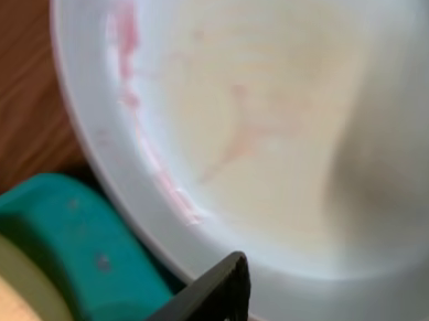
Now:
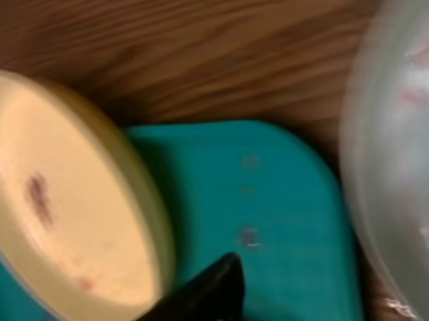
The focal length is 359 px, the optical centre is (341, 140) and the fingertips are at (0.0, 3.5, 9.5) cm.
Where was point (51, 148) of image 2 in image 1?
out of view
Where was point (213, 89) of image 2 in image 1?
[26, 158]
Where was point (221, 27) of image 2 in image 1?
[6, 106]
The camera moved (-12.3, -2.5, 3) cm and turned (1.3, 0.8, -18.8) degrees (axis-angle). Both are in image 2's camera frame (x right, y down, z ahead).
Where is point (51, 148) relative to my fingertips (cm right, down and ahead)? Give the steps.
In image 1: out of view, so can't triangulate
Depth by eye ≈ 22.7 cm
Right of the camera ≈ -18.6 cm
Down from the camera ≈ 0.5 cm
Offset = (right, down, depth) − fingertips = (-18.6, 0.5, 22.7) − (0.0, 3.5, 9.5) = (-18.6, -3.0, 13.2) cm
If I closed now, would that point be between the fingertips? no
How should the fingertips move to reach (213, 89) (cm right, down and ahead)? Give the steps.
In image 1: (26, 158)
Lens distortion: small
With the camera's turn undone = (26, 158) rotated by (-1.3, -0.8, 18.8) degrees = (28, 62)
Disparity in x = 28 − 213 = -185 px
Pixels from centre = 28 − 341 = -313 px
Depth = (focal length × move right − pixels from centre × move ahead) / disparity = (359 × (-12.3) − (-313) × 3) / (-185) = (-4415.7 − (-939)) / (-185) = -3476.7 / (-185) = 18.8 cm
Right of the camera = (x − centre x) × depth / focal length = (213 − 341) × 18.8 / 359 = -6.7 cm
Down from the camera = (y − centre y) × depth / focal length = (89 − 140) × 18.8 / 359 = -2.7 cm
Offset = (right, down, depth) − fingertips = (-6.7, -2.7, 18.8) − (0.0, 3.5, 9.5) = (-6.7, -6.2, 9.3) cm
If I closed now, would that point be between the fingertips? no
